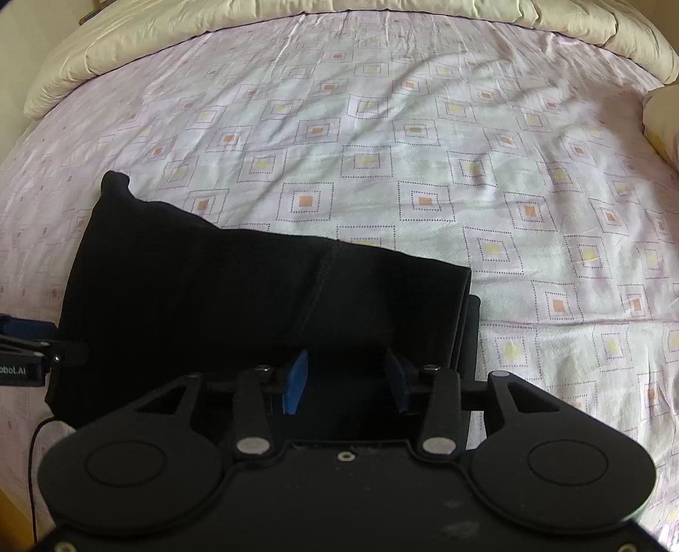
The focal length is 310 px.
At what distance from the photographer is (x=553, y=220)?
223mm

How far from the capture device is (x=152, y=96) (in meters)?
0.35

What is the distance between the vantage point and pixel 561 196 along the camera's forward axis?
0.760ft

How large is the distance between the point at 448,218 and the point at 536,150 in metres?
0.14

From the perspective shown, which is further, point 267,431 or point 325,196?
point 325,196

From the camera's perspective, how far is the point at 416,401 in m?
0.09

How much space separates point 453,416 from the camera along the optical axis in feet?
0.22

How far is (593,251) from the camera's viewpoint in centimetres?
20.7

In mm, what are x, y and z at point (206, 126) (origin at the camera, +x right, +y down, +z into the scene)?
(-158, -168, 294)

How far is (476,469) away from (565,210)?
25.9 centimetres

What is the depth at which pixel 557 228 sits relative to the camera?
0.22m

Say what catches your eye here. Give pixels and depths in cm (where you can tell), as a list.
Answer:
- cream duvet (248, 10)
- pink sheet (424, 169): 25.0 cm
- thin black cable (32, 445)
- pale pillow (662, 123)
- pants (211, 289): 17.4 cm

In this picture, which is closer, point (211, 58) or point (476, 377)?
point (476, 377)

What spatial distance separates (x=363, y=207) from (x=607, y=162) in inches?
11.26

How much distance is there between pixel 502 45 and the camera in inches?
14.40

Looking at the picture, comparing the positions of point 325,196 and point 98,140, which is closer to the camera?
point 325,196

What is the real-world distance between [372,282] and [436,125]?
0.662ft

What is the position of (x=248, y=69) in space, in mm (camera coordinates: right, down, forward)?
(-140, -286, 348)
